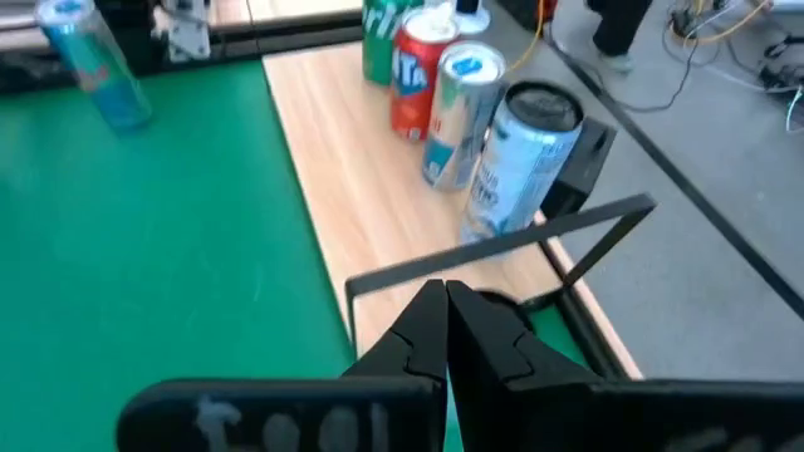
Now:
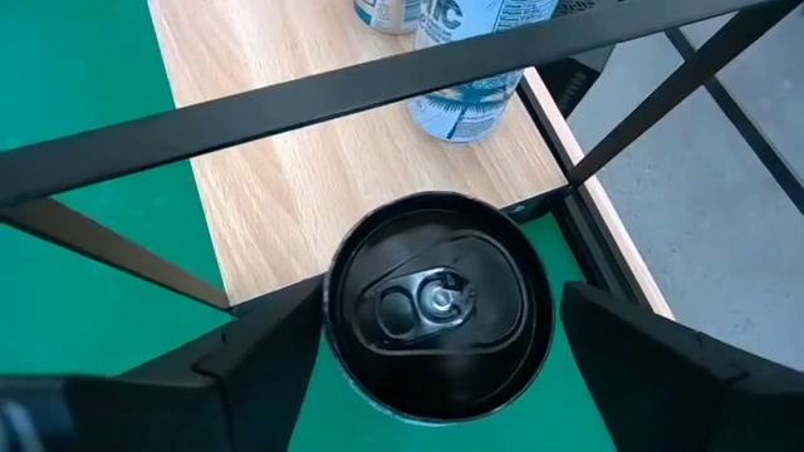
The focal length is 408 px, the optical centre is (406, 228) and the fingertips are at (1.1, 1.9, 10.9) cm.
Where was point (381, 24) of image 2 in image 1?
[440, 185]
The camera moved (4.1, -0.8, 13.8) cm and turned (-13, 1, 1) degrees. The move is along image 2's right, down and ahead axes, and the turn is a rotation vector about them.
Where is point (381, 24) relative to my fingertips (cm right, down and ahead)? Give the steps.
Same point in image 1: (440, 185)
Lens distortion: small
Without the rotation = (440, 185) rotated by (13, -1, -1) degrees = (433, 87)
Disparity in y = 87 − 24 = 63 px
Pixels from centre = 87 − 228 = -141 px
Depth = (focal length × move down − pixels from centre × move ahead) ÷ disparity = (408 × (-0.8) − (-141) × 13.8) ÷ 63 = (-326.4 − (-1945.8)) ÷ 63 = 1619.4 ÷ 63 = 25.7 cm
Right of the camera ≈ -1.6 cm
Down from the camera ≈ -13.0 cm
Offset = (right, down, depth) − fingertips = (-1.6, -13.0, 25.7) − (1.1, 1.9, 10.9) = (-2.7, -14.9, 14.8) cm
Would closing now pinch that exact spot? no
